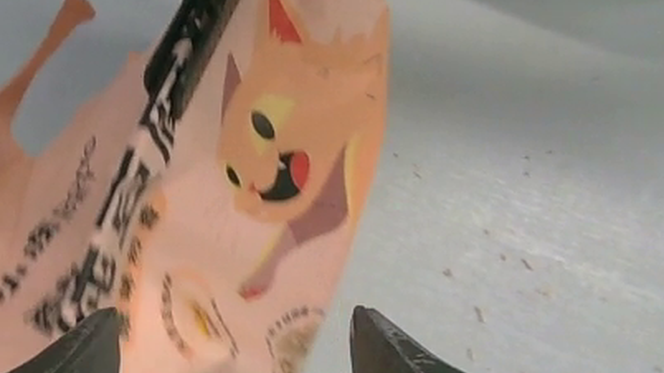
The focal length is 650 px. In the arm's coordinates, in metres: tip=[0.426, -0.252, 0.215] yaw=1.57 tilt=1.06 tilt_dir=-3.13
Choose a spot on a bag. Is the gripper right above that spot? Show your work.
Bag: at (203, 220)
Spot straight below the gripper: (248, 335)
Offset right in the image ≈ -0.015 m
Offset up in the image ≈ 0.040 m
Image right, in the arm's axes = (cos(yaw), sin(yaw)) = (cos(1.57), sin(1.57)) = (0.001, 1.000)
Image up, in the arm's axes = (-sin(yaw), cos(yaw)) = (-1.000, 0.001)
Move = offset right · image right + offset up · image up = -0.015 · (0.001, 1.000) + 0.040 · (-1.000, 0.001) = (-0.040, -0.015) m
New position = tip + move = (0.426, -0.252) + (-0.040, -0.015) = (0.386, -0.267) m
Distance to move = √((-0.040)² + (-0.015)²) = 0.043 m
Lined up (within 0.02 m)? 0.043 ≥ 0.02, so no
